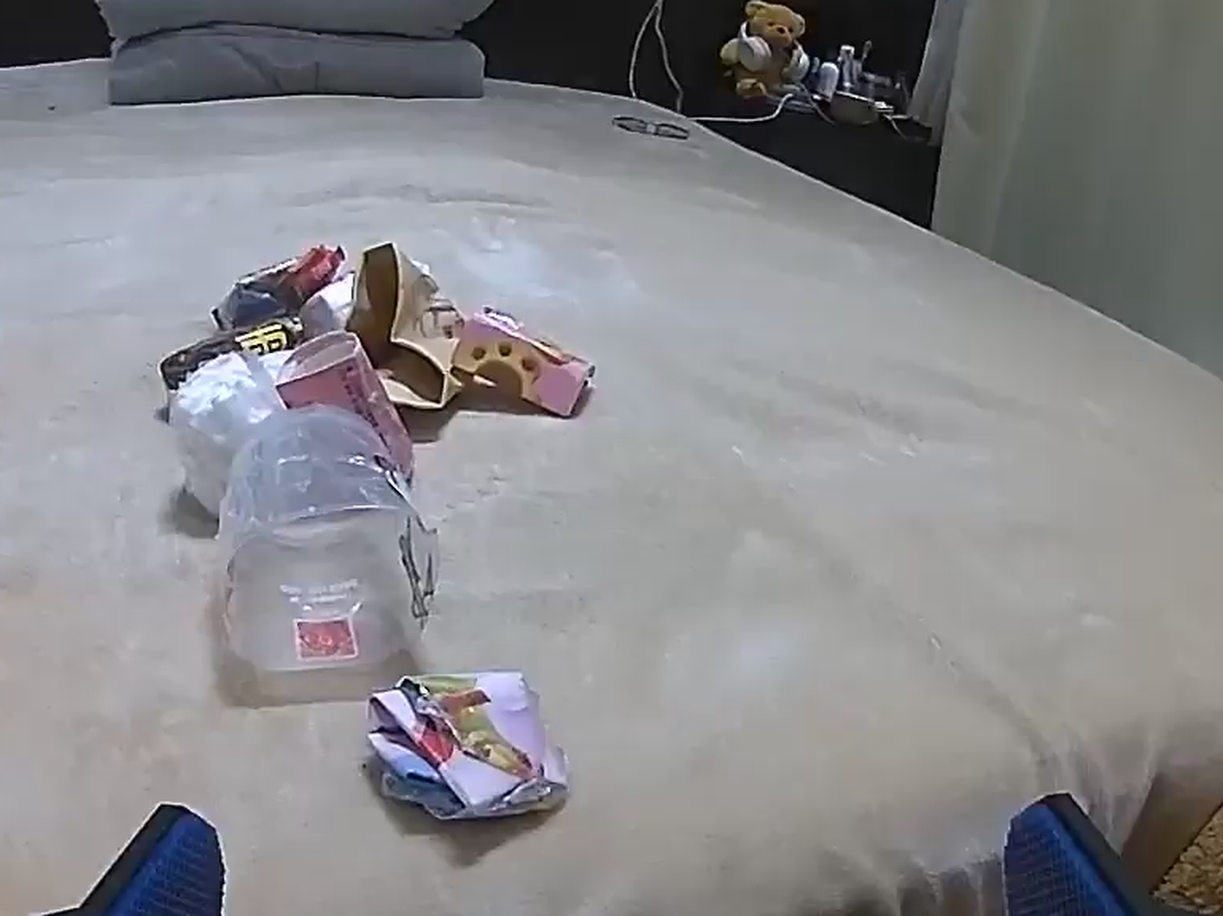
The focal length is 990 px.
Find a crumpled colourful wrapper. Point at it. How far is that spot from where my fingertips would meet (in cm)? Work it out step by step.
Where the fingertips would meet: at (618, 801), depth ≈ 13.1 cm
Crumpled colourful wrapper: at (468, 743), depth ≈ 26.9 cm
Ahead = object depth - fingertip depth = 26.9 - 13.1 = 13.8 cm
Right of the fingertips ≈ -4.2 cm
Down from the fingertips ≈ 2.1 cm
Total distance = √(ahead² + right² + down²) = √(13.8² + (-4.2)² + 2.1²) = 14.6 cm
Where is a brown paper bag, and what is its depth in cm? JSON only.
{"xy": [401, 314], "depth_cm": 42.0}
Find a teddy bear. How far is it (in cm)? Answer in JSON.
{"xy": [767, 43], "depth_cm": 205.9}
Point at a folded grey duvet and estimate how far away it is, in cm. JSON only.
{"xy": [298, 11], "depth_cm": 136.5}
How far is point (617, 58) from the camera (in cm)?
202.4
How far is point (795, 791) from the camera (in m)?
0.309
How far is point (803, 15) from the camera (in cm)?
213.5
